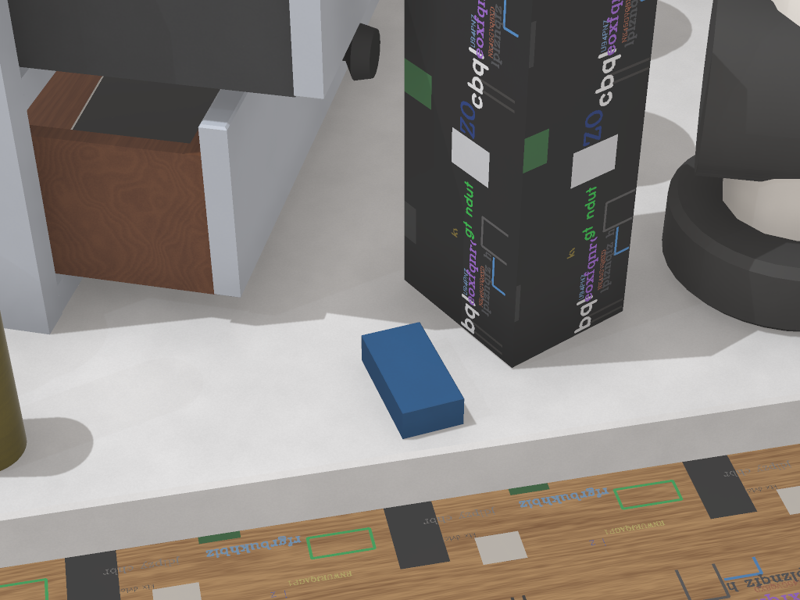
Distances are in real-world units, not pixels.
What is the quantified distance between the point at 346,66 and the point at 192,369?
0.23m

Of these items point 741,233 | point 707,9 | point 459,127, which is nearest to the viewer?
point 459,127

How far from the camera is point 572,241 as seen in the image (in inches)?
25.71

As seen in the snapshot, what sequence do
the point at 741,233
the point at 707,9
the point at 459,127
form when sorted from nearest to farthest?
the point at 459,127, the point at 741,233, the point at 707,9

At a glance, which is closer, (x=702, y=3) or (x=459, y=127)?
(x=459, y=127)

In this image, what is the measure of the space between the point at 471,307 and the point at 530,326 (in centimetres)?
3.0

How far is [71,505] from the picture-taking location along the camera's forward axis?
61.2 centimetres

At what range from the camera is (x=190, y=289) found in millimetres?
691

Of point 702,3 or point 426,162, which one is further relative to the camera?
point 702,3

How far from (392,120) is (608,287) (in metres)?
0.19

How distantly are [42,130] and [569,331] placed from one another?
0.790 feet

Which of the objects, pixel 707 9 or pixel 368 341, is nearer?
pixel 368 341

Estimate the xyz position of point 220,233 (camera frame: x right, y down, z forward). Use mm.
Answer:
(-76, -28, 666)

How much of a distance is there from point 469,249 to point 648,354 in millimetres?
92

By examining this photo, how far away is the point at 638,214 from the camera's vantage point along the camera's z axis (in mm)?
762

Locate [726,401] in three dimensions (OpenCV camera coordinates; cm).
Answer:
(13.6, 4.3, 65.7)

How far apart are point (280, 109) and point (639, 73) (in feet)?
0.57

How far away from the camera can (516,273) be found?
641mm

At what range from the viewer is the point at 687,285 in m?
0.71

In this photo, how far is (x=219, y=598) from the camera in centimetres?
139.2

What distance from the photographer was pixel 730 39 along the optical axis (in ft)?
2.10

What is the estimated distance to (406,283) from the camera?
2.363ft

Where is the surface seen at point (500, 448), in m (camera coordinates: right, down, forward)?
(0.041, 0.061, 0.641)
